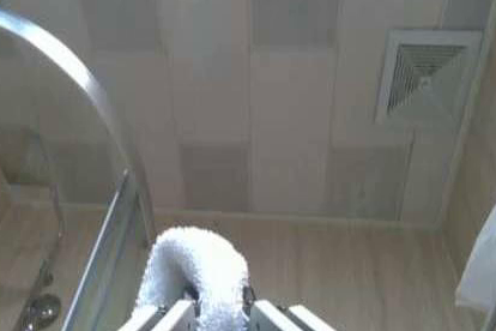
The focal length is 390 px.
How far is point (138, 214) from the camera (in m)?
1.297
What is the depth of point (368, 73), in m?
1.383
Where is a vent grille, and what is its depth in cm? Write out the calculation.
Position in the image: (428, 64)
Endpoints: (384, 70), (468, 83)
Span in pixels = sqrt((468 - 384)**2 + (83 - 70)**2) = 85 px
True span ~ 28.0 cm
Depth = focal length * true span / span in pixels = 390 * 28.0 / 85 = 128.5 cm
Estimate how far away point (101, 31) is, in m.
1.490
